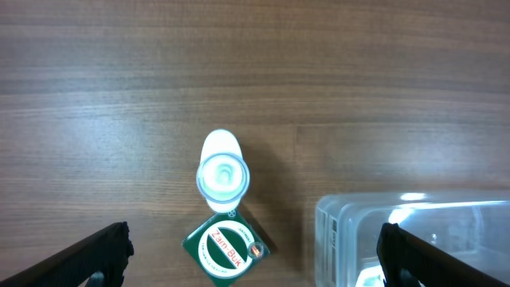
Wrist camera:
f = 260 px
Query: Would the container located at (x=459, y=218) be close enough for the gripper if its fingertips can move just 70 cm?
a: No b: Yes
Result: b
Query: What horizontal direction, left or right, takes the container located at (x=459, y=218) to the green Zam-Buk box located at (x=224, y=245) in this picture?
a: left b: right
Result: a
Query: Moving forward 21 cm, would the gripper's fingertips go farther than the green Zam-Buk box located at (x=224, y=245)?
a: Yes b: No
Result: a
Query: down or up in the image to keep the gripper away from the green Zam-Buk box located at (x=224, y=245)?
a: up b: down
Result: a
